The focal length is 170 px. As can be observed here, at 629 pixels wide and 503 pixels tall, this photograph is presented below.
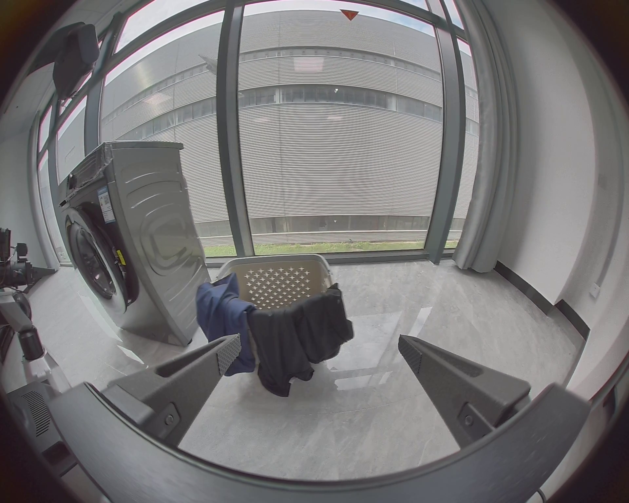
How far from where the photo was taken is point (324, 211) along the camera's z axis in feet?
3.821

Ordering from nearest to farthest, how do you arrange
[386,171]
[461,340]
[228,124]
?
1. [461,340]
2. [228,124]
3. [386,171]

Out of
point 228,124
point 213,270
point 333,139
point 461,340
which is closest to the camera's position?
point 461,340

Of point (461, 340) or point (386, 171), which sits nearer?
point (461, 340)

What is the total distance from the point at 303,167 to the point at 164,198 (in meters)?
0.791

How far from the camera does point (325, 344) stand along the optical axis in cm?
44.6

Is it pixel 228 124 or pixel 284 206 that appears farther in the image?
pixel 284 206

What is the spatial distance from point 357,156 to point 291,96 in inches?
22.40

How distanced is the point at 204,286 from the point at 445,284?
4.362 ft

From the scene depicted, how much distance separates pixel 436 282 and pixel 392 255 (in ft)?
1.270

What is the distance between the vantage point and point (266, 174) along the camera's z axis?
1026 millimetres

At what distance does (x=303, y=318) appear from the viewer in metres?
0.420

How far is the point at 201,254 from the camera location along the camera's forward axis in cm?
78.4

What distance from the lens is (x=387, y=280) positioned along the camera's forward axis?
1059 mm

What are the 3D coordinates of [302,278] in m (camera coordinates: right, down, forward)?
(-0.048, 0.113, 0.680)

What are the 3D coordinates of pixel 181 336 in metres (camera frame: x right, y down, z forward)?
(-0.568, 0.368, 0.565)

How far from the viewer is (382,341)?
663 millimetres

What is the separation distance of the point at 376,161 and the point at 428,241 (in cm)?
79.4

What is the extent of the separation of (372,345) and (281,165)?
1.109 m

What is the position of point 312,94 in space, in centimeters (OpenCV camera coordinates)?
(-1.7, -94.9, 81.0)

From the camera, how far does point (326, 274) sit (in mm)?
585

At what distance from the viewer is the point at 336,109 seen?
0.863 metres
